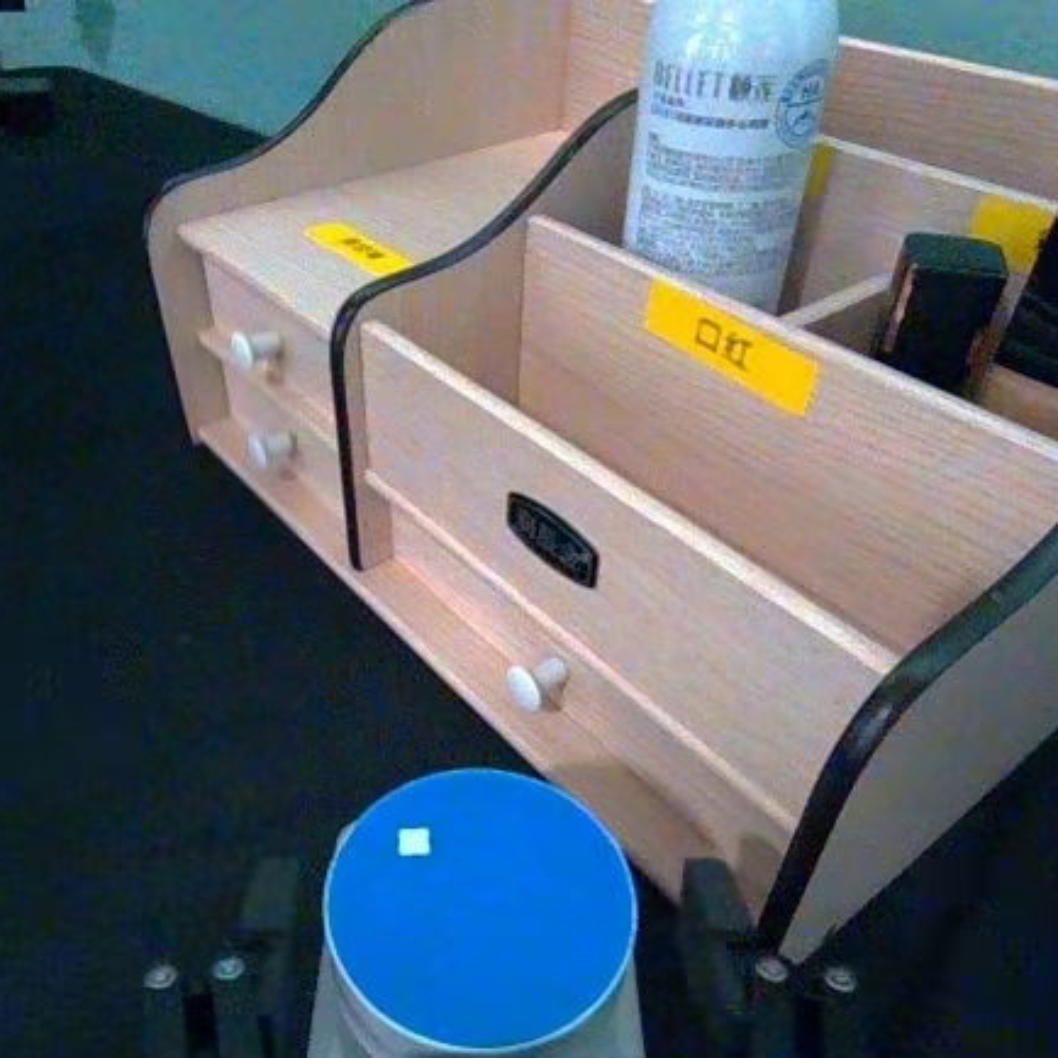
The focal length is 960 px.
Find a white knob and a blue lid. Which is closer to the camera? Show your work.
White knob: at (537, 688), depth ~ 24.1 cm
Blue lid: at (479, 895), depth ~ 16.3 cm
Depths: 16.3 < 24.1
Closer: blue lid
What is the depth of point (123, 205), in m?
0.57
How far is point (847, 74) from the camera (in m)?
0.29
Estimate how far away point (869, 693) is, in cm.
15.9
